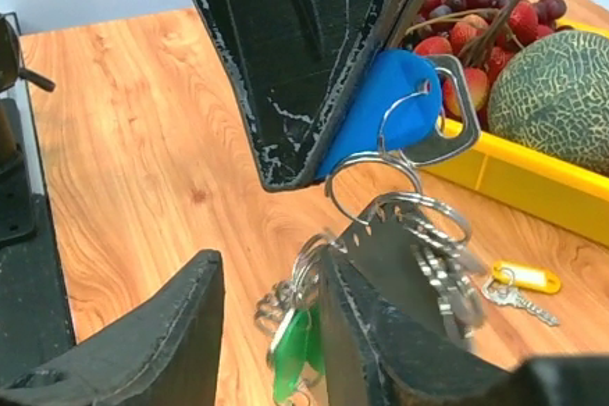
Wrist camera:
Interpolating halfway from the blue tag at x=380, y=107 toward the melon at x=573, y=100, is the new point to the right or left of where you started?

right

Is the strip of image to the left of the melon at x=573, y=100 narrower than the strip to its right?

no

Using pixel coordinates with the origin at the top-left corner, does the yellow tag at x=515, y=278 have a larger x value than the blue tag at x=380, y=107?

yes

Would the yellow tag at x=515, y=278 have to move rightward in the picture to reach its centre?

no

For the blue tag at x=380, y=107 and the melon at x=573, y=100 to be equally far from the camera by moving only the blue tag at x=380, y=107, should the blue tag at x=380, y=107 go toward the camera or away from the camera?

away from the camera

